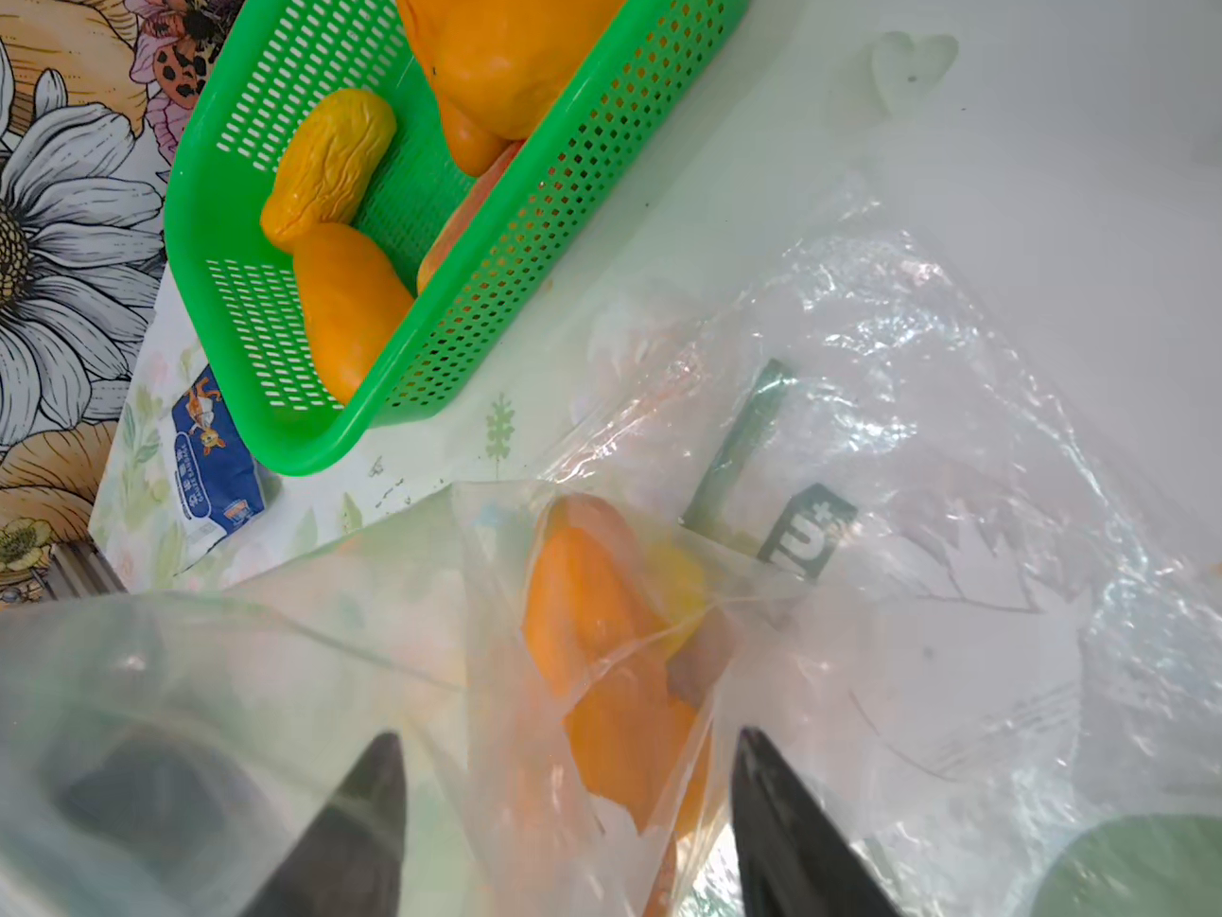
Query: How far off is the yellow mango at x=341, y=138 from whoever took this picture?
Result: ~16 in
Query: Measure longest side of the yellow mango at x=341, y=138.
Result: ~5 in
